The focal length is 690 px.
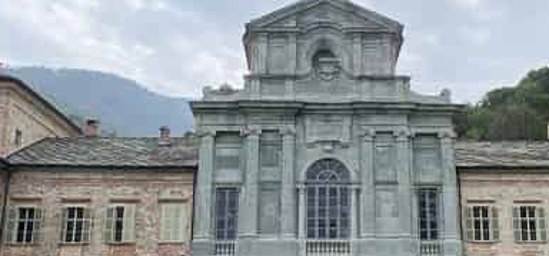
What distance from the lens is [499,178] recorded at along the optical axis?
1215 inches

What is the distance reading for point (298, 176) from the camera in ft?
98.7

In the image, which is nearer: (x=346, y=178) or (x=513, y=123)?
(x=346, y=178)

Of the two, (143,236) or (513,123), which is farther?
(513,123)

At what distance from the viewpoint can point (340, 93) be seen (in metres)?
31.1

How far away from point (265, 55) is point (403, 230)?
1007cm

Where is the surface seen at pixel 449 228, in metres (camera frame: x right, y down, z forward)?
(7.60, 4.33, 29.32)

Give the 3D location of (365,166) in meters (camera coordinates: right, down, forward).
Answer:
(4.00, 1.69, 29.98)

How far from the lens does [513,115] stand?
5960cm

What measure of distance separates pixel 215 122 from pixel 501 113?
125 feet

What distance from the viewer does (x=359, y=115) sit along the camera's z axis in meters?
30.7

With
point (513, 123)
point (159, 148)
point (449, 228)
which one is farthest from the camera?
point (513, 123)

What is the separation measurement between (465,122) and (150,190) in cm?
4022

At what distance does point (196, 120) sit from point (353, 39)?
8036mm

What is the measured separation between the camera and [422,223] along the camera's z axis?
97.6ft

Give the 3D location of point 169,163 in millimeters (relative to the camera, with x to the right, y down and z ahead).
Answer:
(-4686, 1637, 31843)

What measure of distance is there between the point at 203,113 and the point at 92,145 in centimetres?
716

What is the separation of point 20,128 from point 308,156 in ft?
53.1

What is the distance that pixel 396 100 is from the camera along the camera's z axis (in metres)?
30.5

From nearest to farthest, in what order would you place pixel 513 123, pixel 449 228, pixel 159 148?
1. pixel 449 228
2. pixel 159 148
3. pixel 513 123

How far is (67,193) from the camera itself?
1236 inches

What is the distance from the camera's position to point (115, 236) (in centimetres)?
3086

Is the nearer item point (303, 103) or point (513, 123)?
point (303, 103)
